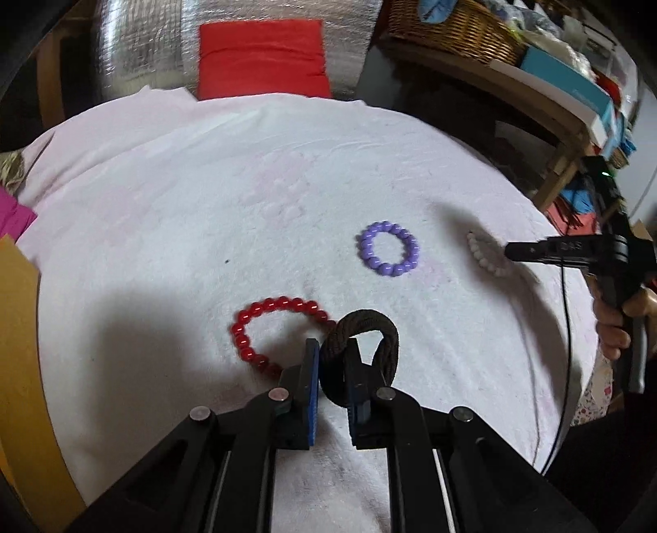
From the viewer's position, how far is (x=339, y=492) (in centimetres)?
10.1

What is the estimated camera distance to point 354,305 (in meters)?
0.173

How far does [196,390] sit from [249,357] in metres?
0.039

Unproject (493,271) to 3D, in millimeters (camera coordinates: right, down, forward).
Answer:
(175, -11, 226)

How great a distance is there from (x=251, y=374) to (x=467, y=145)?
0.742 m

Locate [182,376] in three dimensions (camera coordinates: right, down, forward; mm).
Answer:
(-87, 57, 125)

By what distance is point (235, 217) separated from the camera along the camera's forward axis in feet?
0.677

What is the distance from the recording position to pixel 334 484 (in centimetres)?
10.3

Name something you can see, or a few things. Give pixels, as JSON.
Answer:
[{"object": "red bead bracelet", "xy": [271, 331]}, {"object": "dark brown braided band", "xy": [369, 331]}, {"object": "red cushion", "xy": [263, 57]}, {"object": "wicker basket", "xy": [447, 24]}, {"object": "purple bead bracelet", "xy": [389, 248]}]

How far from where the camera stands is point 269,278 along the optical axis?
0.579 ft

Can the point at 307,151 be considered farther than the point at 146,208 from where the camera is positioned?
Yes

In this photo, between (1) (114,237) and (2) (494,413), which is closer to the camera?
(2) (494,413)

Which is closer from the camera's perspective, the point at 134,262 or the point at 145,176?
the point at 134,262

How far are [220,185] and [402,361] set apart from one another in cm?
23.3

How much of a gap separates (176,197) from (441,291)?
265mm

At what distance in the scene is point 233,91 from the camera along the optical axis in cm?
48.9

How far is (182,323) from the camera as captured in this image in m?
0.145

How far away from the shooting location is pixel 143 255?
0.551 feet
